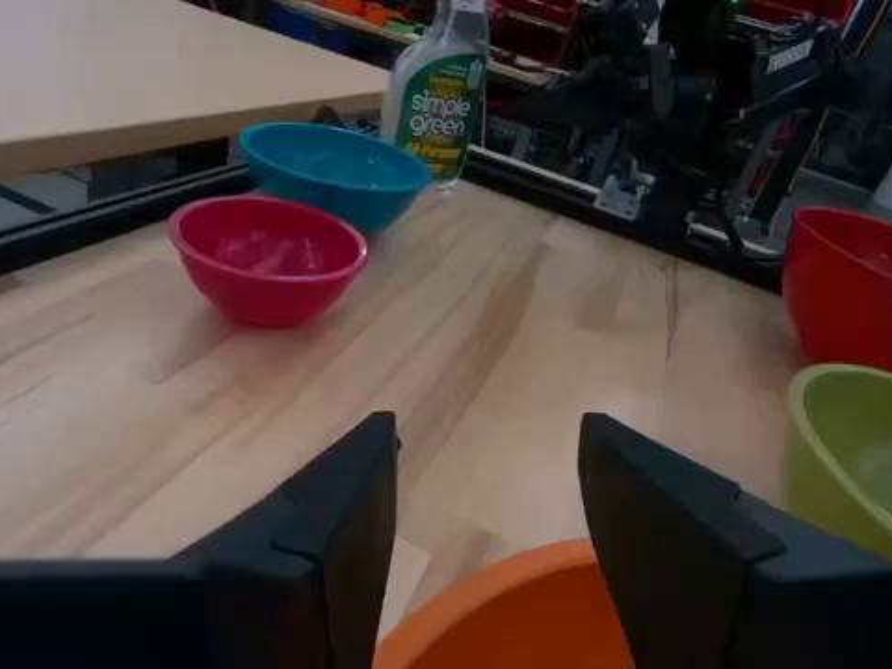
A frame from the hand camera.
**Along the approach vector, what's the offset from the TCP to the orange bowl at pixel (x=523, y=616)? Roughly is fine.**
I'd say 2 cm.

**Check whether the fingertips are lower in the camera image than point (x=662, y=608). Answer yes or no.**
No.

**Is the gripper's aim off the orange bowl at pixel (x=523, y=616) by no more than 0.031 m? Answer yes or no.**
No.

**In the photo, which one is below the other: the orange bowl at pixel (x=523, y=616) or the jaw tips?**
In the photo, the orange bowl at pixel (x=523, y=616) is below the jaw tips.

